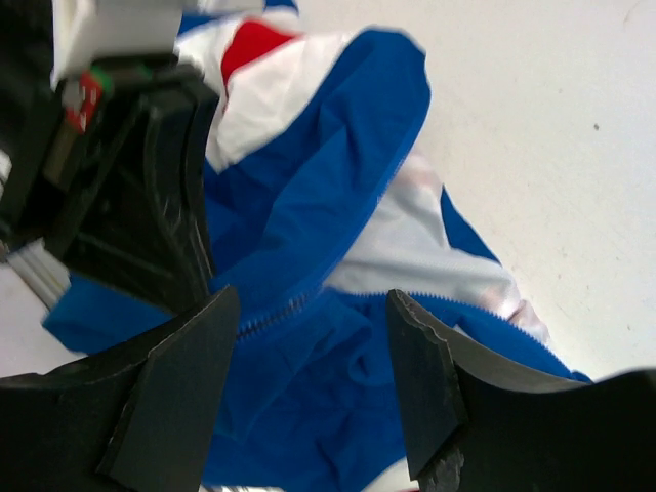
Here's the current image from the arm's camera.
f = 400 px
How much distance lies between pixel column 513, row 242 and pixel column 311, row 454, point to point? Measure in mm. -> Approximately 267 mm.
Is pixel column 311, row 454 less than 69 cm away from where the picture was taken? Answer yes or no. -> Yes.
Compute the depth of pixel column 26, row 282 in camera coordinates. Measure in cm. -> Roughly 34.4 cm from the viewpoint.
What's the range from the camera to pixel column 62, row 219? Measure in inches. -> Depth: 6.8 in.
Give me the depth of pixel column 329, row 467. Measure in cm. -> It's 28.4 cm away.
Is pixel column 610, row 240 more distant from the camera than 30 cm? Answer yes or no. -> Yes.
